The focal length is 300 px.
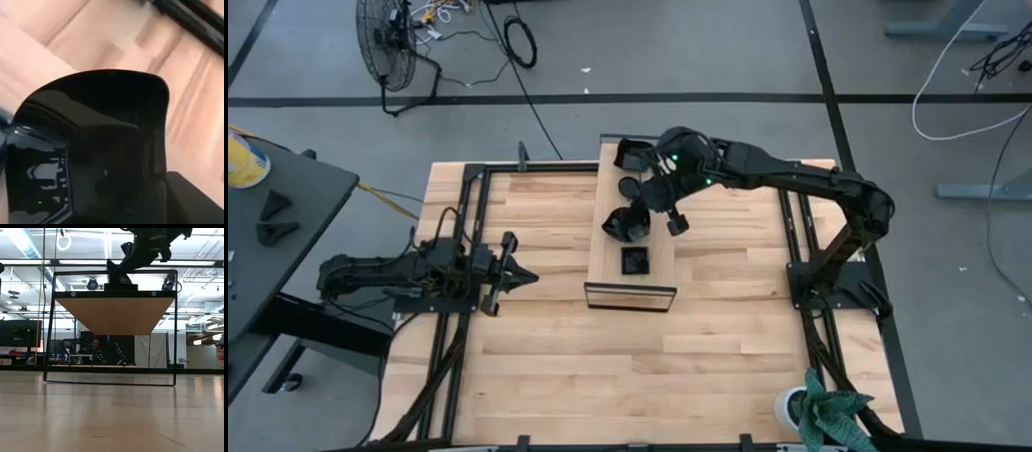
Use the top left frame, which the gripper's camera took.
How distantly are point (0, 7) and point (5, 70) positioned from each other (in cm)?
24.8

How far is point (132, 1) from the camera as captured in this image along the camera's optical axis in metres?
0.52

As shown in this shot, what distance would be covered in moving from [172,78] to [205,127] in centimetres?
9.4

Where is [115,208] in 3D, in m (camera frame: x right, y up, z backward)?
(0.002, -0.041, -0.123)

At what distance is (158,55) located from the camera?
49.1 centimetres

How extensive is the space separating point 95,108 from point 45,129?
0.085 feet

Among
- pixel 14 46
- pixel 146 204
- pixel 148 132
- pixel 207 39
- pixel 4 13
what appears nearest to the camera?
pixel 146 204

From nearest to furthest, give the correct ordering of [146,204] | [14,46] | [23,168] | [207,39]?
[146,204] → [23,168] → [14,46] → [207,39]

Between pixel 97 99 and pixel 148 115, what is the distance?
2.4cm

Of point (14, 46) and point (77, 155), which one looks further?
point (14, 46)

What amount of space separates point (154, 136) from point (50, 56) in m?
0.14

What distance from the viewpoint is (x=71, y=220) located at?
130 mm

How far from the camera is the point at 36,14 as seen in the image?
44.0cm

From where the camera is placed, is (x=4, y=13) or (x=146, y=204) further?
(x=4, y=13)

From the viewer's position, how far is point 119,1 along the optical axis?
1.679ft

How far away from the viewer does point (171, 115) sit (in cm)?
44.7

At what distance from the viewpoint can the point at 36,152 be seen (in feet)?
0.46

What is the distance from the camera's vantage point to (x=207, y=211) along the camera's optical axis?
7.0 centimetres

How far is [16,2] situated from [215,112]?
34.5 cm

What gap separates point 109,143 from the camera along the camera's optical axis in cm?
12.8

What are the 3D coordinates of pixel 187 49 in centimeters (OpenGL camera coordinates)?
(13.5, 11.0, -52.3)

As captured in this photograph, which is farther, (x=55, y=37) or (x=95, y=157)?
(x=55, y=37)

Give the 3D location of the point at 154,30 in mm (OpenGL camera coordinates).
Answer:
(74, 138, -512)
